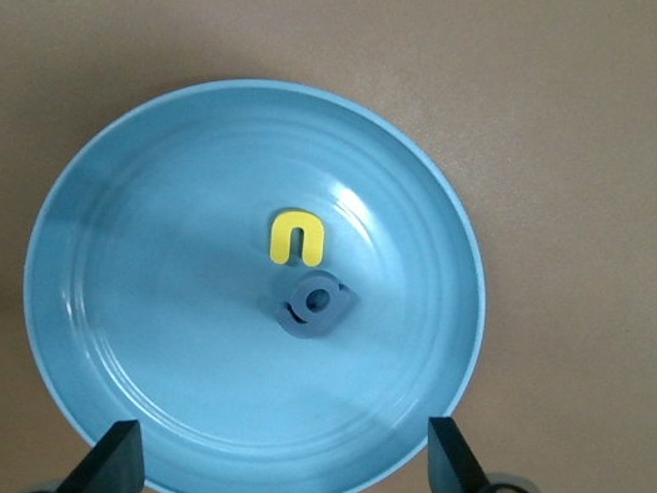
Along the camera's viewing axis, the yellow letter at pixel (x=297, y=219) is 21 cm out.
The depth at the spot at pixel (x=487, y=382) is 25 cm.
A string stretched from the spot at pixel (x=566, y=158) to the yellow letter at pixel (x=297, y=219) would measure 13 cm.
The estimated distance from the spot at pixel (x=416, y=38) to the blue letter at pixel (x=317, y=305) is 12 cm.
The vector from the spot at pixel (x=160, y=56) to the spot at pixel (x=122, y=322) has a length of 12 cm.
The distance between the camera and the blue letter at pixel (x=317, y=305) comes out to 22 cm.
The spot at pixel (x=416, y=38) has a depth from the camera of 21 cm.
Measured from the camera, the spot at pixel (x=566, y=158) is 22 cm away.
